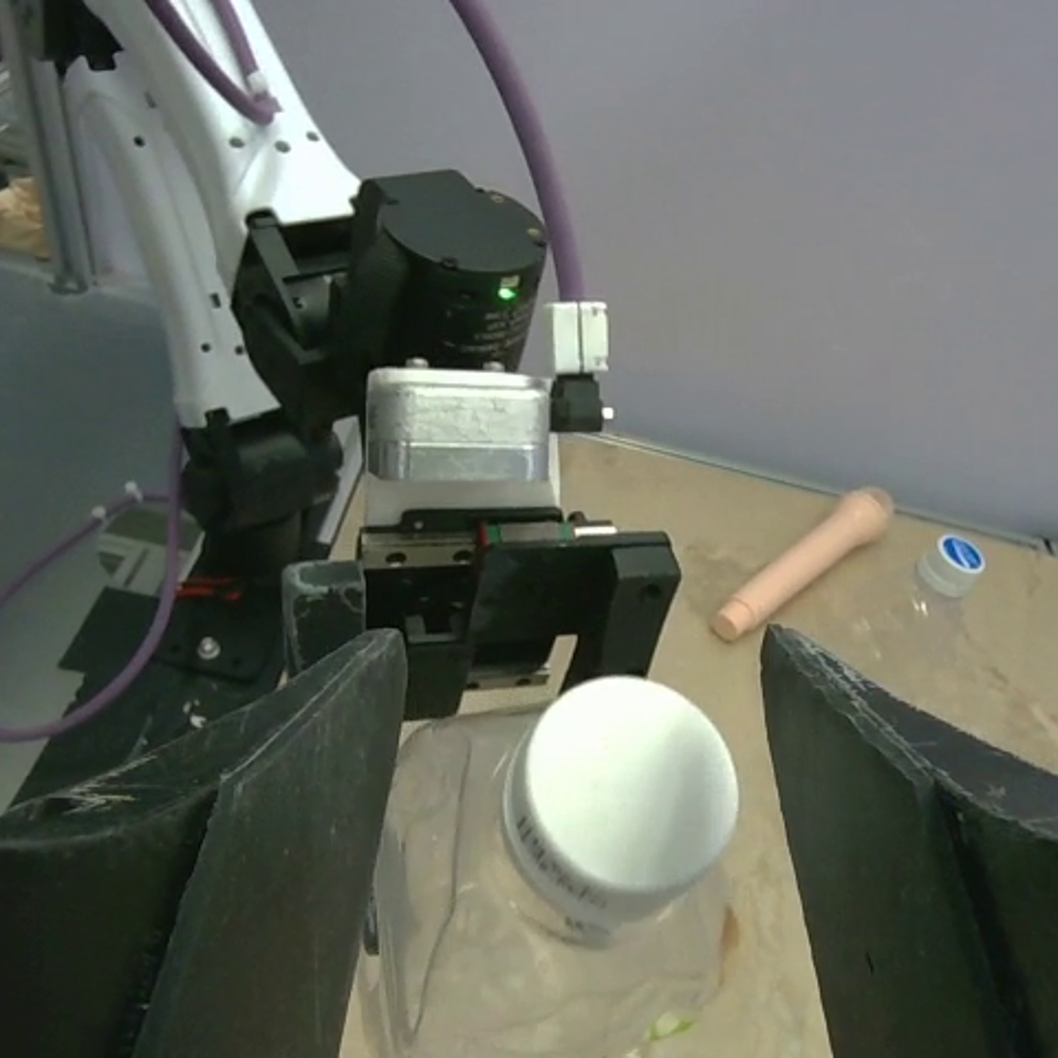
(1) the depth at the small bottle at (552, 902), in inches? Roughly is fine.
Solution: 6 inches
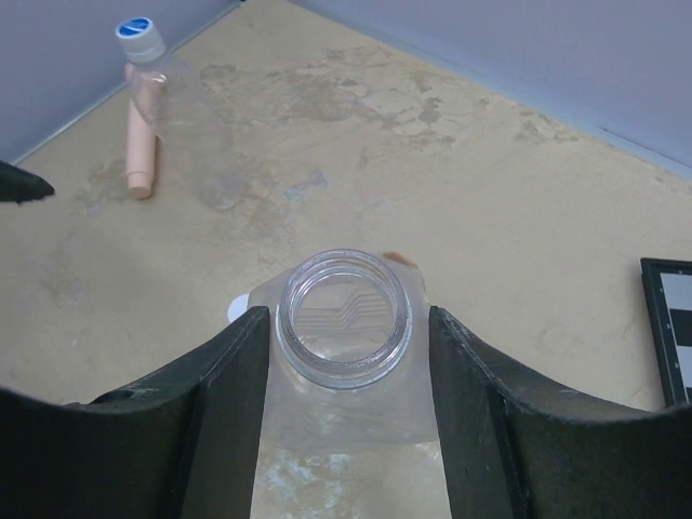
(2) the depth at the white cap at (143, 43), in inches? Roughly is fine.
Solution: 13 inches
